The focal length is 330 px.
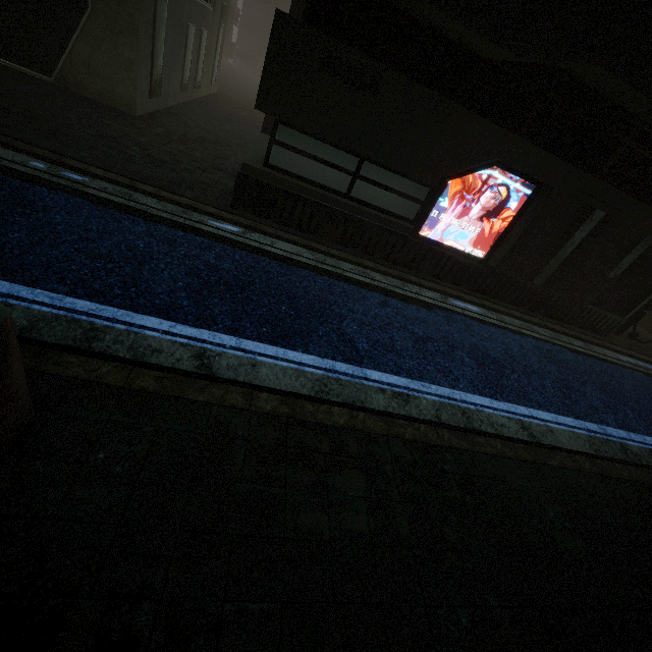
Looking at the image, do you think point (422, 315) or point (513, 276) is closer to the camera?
point (422, 315)

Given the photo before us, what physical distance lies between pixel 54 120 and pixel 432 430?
33.0 feet

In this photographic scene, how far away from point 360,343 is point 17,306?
14.0ft

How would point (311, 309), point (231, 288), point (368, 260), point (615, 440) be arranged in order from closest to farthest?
point (231, 288) → point (311, 309) → point (615, 440) → point (368, 260)

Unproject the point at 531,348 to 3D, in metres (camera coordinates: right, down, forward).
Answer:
(4.88, 0.54, 7.74)

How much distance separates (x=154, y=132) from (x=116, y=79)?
6.02 ft

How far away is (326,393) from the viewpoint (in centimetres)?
419

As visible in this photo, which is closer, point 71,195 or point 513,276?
point 71,195

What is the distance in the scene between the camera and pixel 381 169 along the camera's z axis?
7.39 metres

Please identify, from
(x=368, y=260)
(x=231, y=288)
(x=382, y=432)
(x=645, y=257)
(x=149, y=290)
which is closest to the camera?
(x=382, y=432)

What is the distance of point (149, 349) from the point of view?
3662 mm

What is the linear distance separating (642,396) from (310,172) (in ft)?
31.9

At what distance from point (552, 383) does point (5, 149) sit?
445 inches

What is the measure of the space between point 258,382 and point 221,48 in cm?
2143

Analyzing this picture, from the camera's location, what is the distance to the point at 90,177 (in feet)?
20.1

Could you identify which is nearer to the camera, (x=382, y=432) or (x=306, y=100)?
(x=382, y=432)

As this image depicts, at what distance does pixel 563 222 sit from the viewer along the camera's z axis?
8.02 m

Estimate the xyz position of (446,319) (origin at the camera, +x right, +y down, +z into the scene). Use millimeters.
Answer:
(2676, -147, 7227)

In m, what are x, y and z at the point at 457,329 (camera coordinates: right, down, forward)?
(2.85, 0.08, 7.04)

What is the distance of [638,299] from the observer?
9664mm

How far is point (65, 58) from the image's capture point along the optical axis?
8.91 meters

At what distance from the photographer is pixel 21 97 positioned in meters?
7.65

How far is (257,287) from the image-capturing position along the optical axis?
212 inches
